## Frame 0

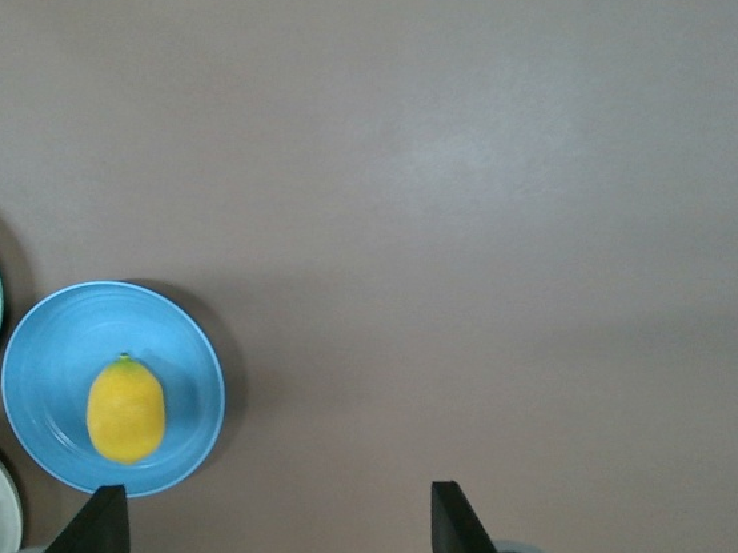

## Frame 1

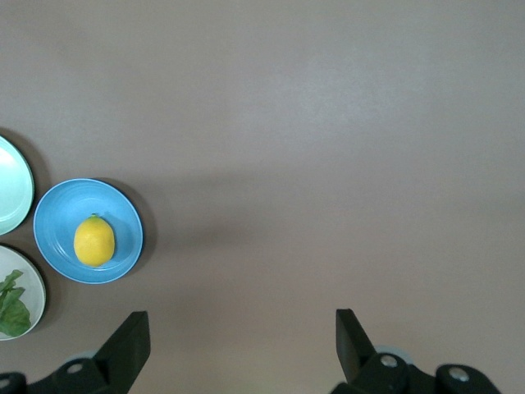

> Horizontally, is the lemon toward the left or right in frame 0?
Left.
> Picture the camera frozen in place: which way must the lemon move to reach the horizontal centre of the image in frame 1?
Right.
